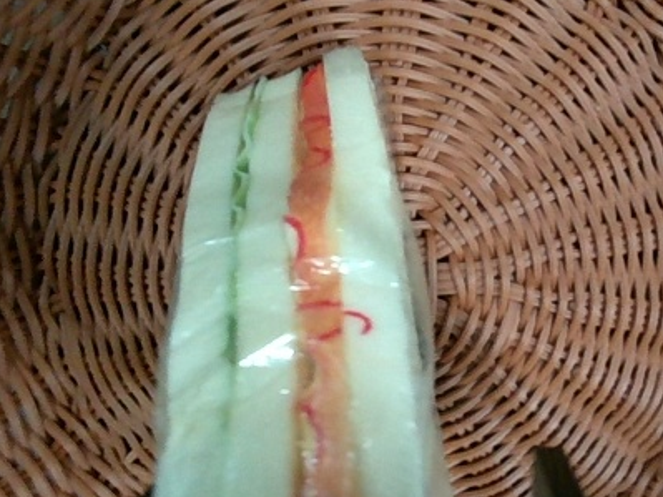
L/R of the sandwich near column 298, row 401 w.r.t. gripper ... Left
